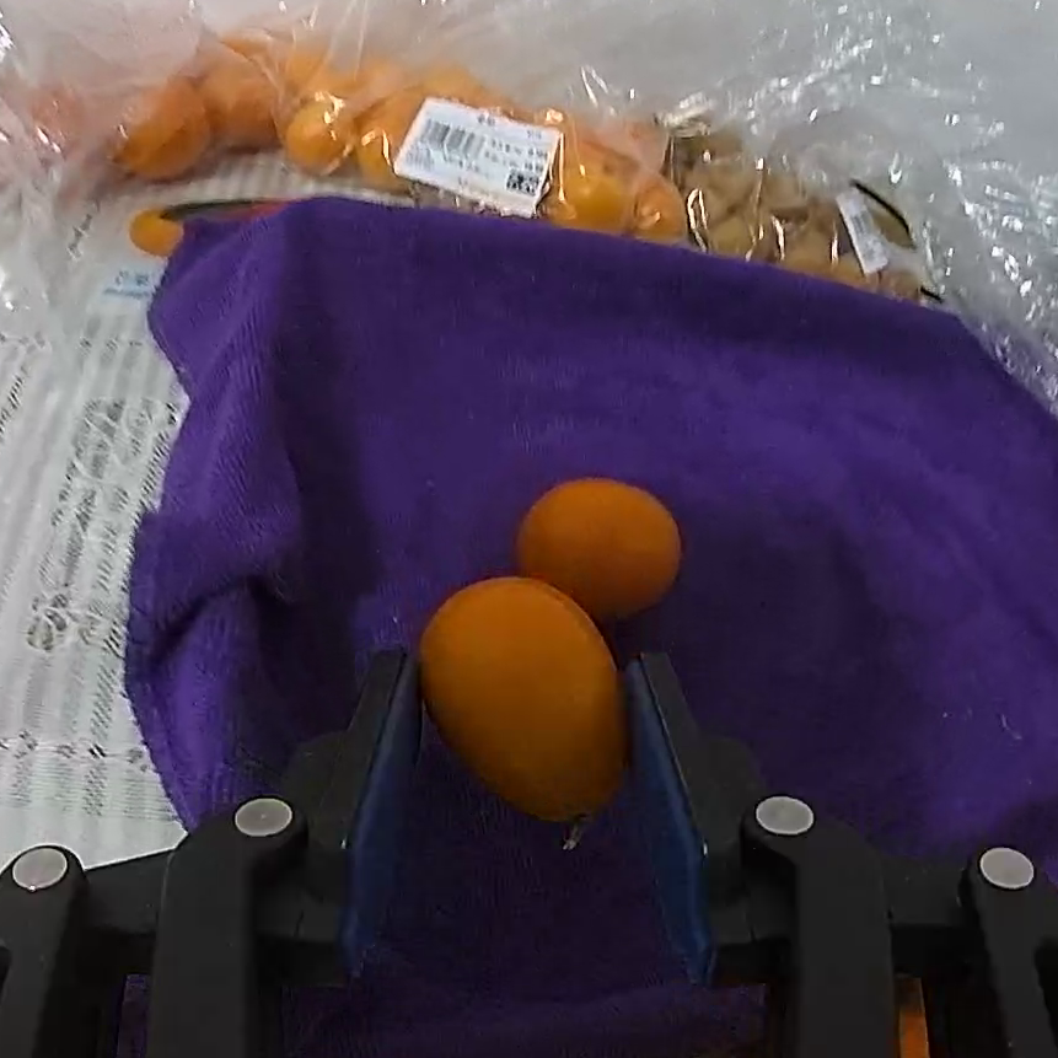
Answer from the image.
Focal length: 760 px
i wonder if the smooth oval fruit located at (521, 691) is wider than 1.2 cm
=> Yes
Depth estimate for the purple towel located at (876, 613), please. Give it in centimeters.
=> About 19.6 cm.
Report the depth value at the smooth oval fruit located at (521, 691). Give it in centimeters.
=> About 11.0 cm from the camera.
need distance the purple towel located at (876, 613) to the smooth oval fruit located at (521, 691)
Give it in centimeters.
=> Close to 13.2 cm.
